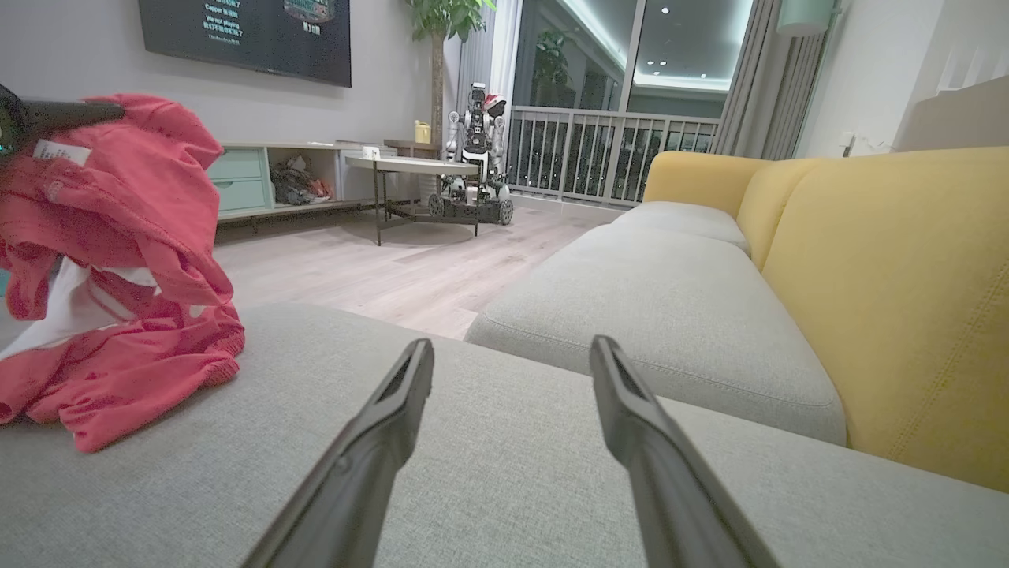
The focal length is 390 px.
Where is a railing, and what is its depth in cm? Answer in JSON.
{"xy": [583, 152], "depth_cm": 389.1}
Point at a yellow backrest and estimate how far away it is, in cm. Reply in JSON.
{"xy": [887, 263], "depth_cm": 54.6}
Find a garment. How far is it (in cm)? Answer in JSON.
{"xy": [135, 341], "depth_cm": 33.3}
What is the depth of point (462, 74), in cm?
379.6
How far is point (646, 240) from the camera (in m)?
1.180
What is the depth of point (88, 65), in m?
1.548
